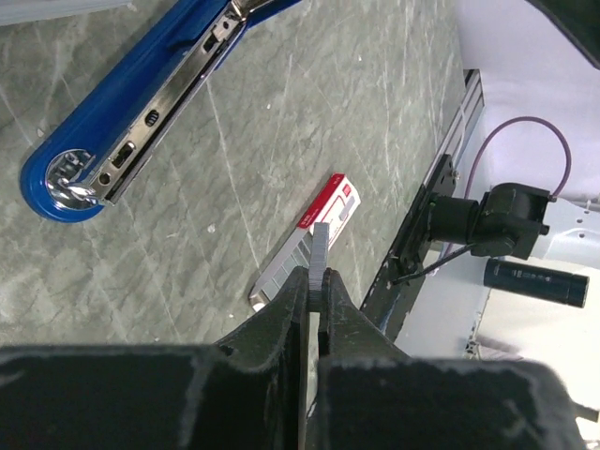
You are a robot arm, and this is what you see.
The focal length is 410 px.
[request] Where along the depth axis is pixel x=387, y=155, counting from the camera? Reply in plain English.
[reply] The photo places pixel x=387, y=155 at a depth of 45.1 cm.
[request] Where along the depth axis is pixel x=480, y=139, counting from the camera? Reply in plain English.
[reply] The photo places pixel x=480, y=139 at a depth of 70.7 cm.
[request] Where along the depth axis is pixel x=419, y=22, counting from the camera? Reply in plain English.
[reply] The photo places pixel x=419, y=22 at a depth of 46.6 cm.
